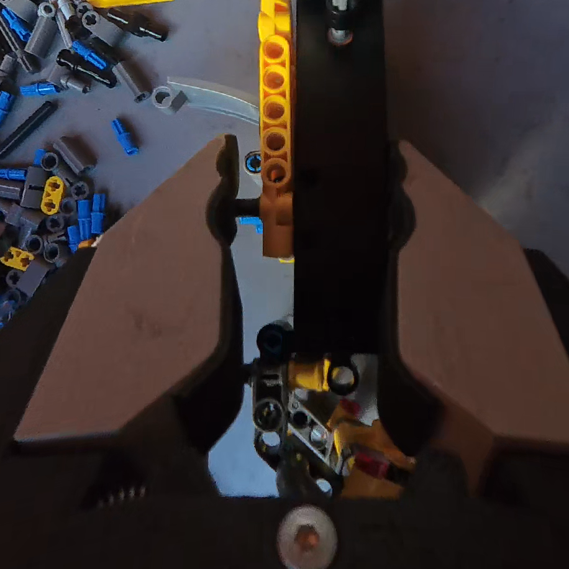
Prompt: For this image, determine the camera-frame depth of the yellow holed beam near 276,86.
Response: 12.5 centimeters

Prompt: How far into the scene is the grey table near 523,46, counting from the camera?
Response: 17.2 centimeters

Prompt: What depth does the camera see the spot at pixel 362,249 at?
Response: 12.3 centimeters

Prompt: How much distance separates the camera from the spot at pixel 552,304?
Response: 8.1 centimeters

